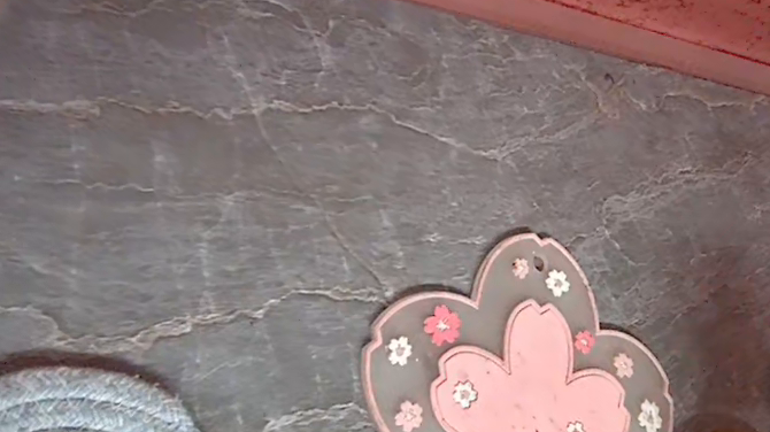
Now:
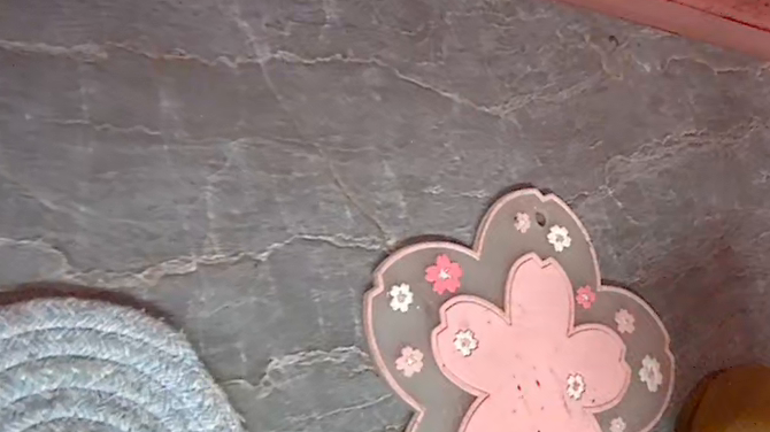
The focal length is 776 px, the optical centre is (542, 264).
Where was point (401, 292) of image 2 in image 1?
[400, 345]
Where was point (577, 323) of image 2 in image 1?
[576, 369]
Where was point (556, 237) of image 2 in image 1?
[554, 282]
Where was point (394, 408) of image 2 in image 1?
out of view
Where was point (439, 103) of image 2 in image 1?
[436, 149]
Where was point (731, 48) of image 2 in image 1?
[725, 82]
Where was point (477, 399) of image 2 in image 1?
out of view
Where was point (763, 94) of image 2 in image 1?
[757, 128]
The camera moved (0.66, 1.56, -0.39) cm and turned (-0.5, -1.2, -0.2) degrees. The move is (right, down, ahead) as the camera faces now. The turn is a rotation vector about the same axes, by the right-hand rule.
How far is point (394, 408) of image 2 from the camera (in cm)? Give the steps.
Match in image 1: out of view, so can't triangulate
Depth by eye ~ 28.8 cm
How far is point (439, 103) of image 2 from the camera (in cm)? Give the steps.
Match in image 1: (436, 149)
Lens distortion: small, but non-square pixels can throw off triangulation
Depth by eye ~ 33.0 cm
